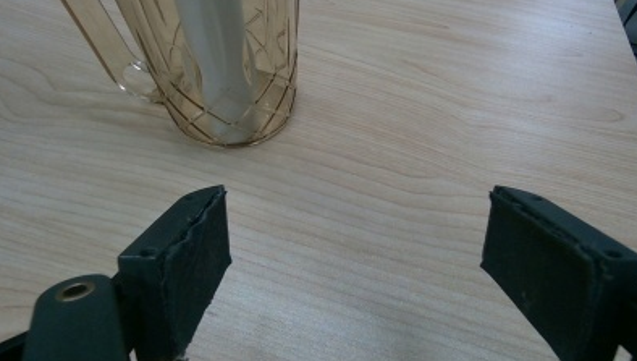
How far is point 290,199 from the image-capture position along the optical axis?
0.167 meters

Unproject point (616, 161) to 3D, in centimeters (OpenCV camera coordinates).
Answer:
(16.5, -1.1, 18.9)

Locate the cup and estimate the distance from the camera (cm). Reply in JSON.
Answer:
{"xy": [217, 62], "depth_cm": 14.9}

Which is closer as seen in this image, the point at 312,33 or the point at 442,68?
the point at 442,68

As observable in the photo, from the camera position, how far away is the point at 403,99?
214mm

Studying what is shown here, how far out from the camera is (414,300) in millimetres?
140

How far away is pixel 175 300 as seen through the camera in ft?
0.223

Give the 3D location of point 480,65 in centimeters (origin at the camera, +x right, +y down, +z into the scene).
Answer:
(11.2, -7.9, 23.8)

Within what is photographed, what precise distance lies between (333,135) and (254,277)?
0.089m

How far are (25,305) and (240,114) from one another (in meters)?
0.113

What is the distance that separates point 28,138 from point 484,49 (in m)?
0.287

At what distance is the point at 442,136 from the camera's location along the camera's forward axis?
0.196 metres

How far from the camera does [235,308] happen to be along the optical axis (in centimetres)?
13.6

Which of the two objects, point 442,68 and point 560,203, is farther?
point 442,68

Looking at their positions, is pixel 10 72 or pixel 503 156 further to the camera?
pixel 10 72

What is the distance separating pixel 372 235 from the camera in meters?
0.156

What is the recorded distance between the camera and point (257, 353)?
126 millimetres

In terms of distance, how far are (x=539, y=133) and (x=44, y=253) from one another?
253 millimetres
